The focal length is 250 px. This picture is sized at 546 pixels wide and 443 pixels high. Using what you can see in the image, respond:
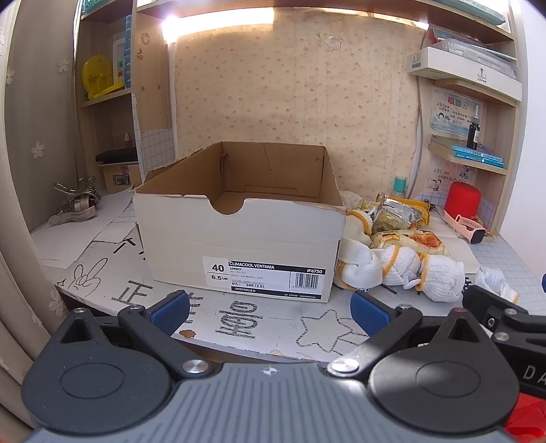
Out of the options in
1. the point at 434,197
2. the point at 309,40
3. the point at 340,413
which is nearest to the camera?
the point at 340,413

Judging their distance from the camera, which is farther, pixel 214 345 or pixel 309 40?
pixel 309 40

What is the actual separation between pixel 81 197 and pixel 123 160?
5.76 inches

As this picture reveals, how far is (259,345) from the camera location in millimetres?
233

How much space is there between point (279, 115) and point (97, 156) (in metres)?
0.480

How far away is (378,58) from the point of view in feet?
1.357

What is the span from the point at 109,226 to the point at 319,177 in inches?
17.64

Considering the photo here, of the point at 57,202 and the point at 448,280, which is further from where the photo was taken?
the point at 57,202

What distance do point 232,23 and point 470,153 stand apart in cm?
58.0

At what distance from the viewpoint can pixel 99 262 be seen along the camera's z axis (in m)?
0.332

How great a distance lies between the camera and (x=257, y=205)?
9.23 inches

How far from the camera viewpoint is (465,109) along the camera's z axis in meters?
0.398

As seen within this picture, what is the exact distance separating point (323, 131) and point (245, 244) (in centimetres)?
38.6

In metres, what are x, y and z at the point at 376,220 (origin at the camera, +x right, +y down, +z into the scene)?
(0.161, -0.015, 0.358)

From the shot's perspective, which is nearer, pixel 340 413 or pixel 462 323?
pixel 340 413

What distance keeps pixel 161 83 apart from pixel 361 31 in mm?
475

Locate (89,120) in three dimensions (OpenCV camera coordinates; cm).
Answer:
(-47.9, -29.5, 50.3)

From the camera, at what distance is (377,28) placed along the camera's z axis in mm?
375

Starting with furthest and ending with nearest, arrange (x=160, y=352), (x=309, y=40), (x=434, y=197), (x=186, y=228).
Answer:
1. (x=434, y=197)
2. (x=309, y=40)
3. (x=186, y=228)
4. (x=160, y=352)

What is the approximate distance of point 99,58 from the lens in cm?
42.7

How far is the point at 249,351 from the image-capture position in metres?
0.226

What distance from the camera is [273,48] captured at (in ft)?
1.486

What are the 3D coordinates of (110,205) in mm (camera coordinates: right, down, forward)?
(-372, -58, 507)
